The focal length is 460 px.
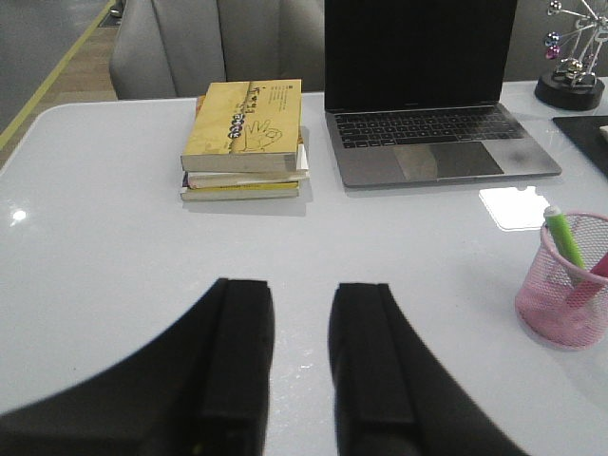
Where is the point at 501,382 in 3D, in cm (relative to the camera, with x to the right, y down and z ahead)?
(17.2, 15.3, 41.1)

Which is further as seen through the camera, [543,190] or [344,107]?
[344,107]

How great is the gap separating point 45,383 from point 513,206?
1.810 ft

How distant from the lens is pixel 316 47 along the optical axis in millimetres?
1010

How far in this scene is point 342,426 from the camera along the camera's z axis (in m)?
0.076

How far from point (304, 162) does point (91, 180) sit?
29.8 cm

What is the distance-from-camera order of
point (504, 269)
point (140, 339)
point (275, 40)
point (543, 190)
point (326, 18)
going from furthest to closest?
1. point (275, 40)
2. point (326, 18)
3. point (543, 190)
4. point (504, 269)
5. point (140, 339)

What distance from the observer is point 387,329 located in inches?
3.74

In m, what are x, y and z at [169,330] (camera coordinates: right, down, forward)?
(-0.026, 0.024, 0.090)

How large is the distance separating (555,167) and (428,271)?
0.281m

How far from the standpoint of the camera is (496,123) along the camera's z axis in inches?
29.41

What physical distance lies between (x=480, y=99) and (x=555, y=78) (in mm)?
150

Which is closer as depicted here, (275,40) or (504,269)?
(504,269)

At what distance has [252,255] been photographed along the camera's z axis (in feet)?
1.754

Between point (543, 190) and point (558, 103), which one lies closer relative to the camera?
point (543, 190)

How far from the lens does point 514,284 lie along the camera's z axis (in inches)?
19.60

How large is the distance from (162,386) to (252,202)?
541 mm

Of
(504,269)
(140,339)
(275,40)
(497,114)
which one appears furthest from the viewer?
(275,40)

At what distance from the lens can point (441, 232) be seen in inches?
22.14

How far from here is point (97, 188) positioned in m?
0.634

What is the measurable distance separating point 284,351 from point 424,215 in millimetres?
260

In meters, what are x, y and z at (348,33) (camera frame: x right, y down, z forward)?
(0.067, -0.267, 0.721)

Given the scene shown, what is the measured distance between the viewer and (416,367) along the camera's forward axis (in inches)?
3.29
